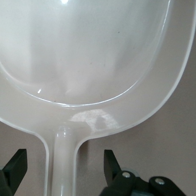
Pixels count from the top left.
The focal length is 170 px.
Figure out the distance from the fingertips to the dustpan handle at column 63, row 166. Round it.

2 cm in a straight line.

